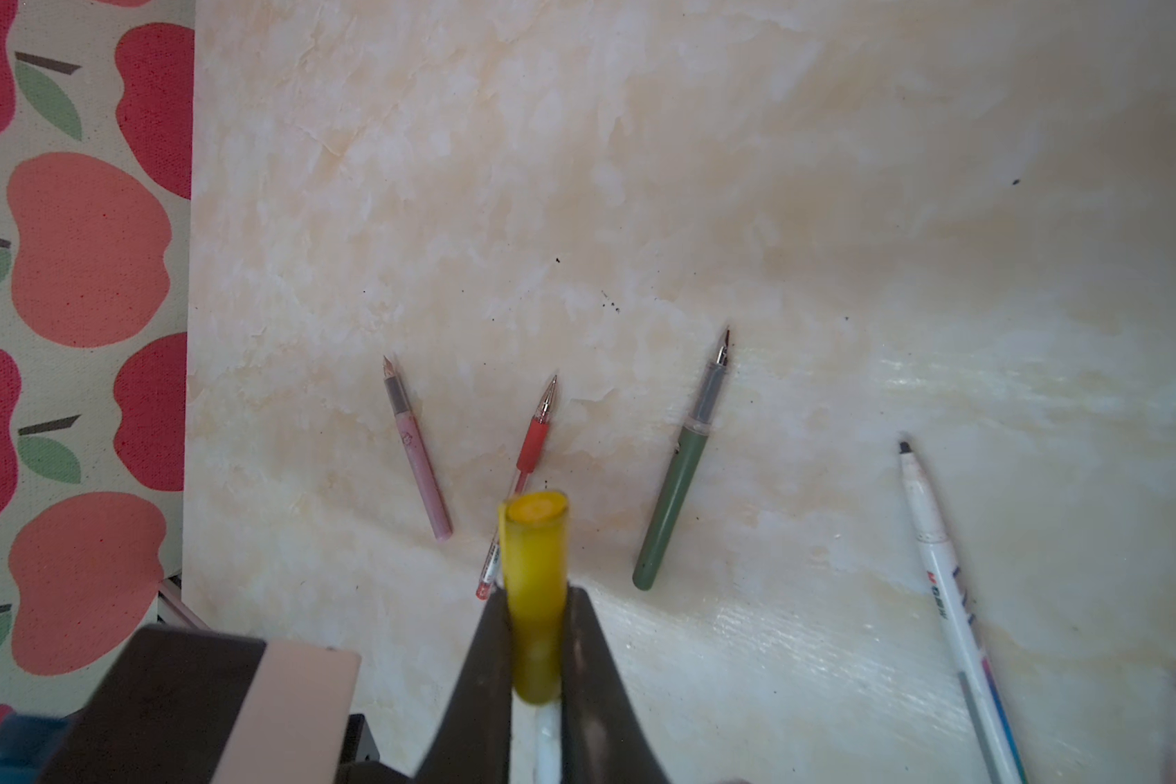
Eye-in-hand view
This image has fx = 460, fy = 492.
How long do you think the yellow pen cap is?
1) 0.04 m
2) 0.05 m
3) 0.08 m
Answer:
1
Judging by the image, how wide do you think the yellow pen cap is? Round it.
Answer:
0.01 m
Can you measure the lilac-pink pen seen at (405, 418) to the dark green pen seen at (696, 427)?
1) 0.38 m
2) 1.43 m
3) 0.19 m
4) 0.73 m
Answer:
3
